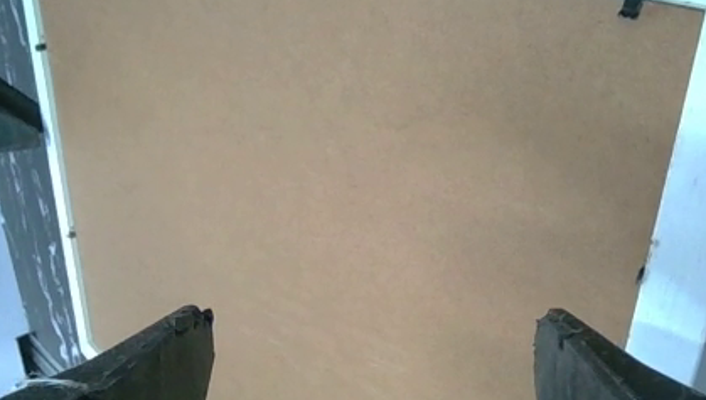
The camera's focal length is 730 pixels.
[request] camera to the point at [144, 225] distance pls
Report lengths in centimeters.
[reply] Maybe 40.8 centimeters.
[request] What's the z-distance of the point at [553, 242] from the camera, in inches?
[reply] Estimated at 7.5 inches.
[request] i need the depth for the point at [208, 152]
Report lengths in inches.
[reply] I'd say 12.9 inches.
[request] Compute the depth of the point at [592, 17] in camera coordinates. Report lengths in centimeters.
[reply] 16.7 centimeters or so.
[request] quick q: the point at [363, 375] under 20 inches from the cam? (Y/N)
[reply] Y
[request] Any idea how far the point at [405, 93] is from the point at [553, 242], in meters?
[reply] About 0.065 meters apart.
